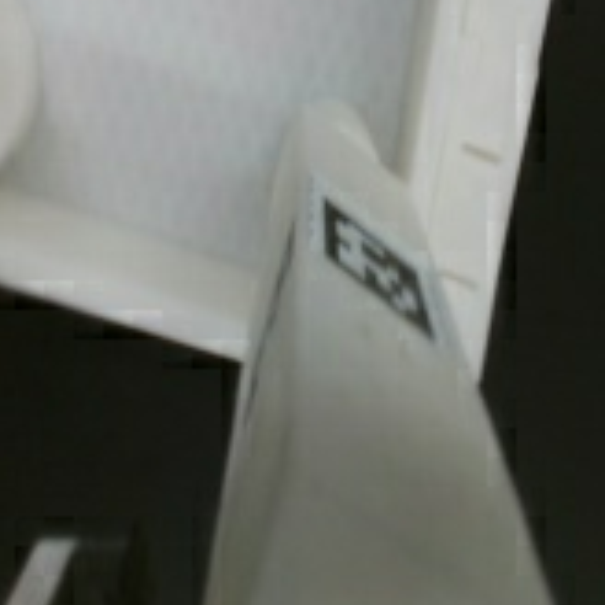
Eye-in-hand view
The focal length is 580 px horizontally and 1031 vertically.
- the surface at (1, 12) camera depth: 164 mm.
- depth of the surface at (451, 514): 61 mm.
- the surface at (108, 230) camera distance: 181 mm.
- the surface at (153, 319) observed depth: 162 mm.
- the surface at (603, 485) camera distance: 202 mm.
- depth to the surface at (245, 577): 59 mm.
- the surface at (525, 182) range from camera: 181 mm.
- distance between the surface at (525, 182) and the surface at (153, 319): 116 mm.
